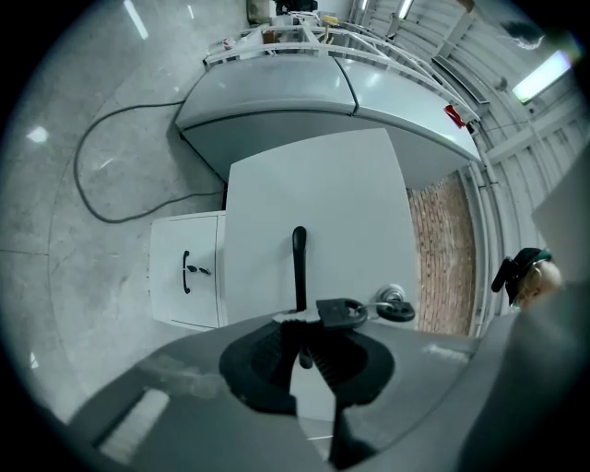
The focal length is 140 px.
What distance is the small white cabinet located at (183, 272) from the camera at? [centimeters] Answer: 30.2 cm.
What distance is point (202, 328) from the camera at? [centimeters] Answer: 29.3 cm.
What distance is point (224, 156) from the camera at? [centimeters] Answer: 56.1 cm.
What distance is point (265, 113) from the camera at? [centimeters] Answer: 37.0 cm.
